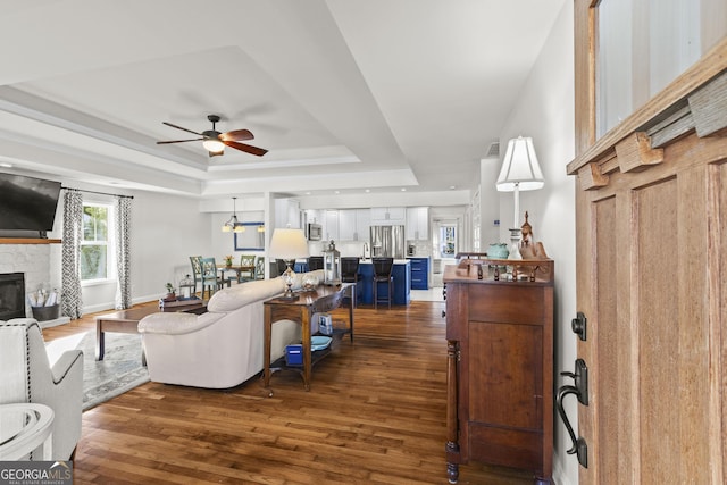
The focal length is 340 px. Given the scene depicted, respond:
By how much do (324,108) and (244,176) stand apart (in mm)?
4374

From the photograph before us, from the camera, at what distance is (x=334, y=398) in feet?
9.30

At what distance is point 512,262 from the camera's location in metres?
1.65

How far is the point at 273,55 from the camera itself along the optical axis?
92.9 inches

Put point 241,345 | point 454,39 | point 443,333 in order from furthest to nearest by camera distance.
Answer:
point 443,333
point 241,345
point 454,39

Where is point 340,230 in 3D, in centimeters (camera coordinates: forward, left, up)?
(955, 66, 35)

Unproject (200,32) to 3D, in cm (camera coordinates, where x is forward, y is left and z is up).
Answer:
(211, 102, 131)

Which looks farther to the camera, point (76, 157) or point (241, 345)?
point (76, 157)

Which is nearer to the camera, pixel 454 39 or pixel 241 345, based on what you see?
pixel 454 39

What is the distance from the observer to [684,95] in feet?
1.54

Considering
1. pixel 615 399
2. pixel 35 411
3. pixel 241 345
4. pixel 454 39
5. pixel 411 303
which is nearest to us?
pixel 615 399

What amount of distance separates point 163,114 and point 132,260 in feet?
13.9

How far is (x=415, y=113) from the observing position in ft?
9.90

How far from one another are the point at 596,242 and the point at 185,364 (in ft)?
10.6

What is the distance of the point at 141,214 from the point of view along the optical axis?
7.32m

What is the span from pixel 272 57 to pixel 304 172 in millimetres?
4415

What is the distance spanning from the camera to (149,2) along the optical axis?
1.86 m

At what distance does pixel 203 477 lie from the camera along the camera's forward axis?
1895 mm

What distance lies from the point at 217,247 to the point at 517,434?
30.9 feet

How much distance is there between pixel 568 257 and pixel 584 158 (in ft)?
2.90

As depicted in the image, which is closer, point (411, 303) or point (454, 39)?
point (454, 39)

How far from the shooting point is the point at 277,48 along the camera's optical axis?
2.28 metres

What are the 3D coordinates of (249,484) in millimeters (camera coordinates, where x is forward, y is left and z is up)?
(1835, 618, -1311)
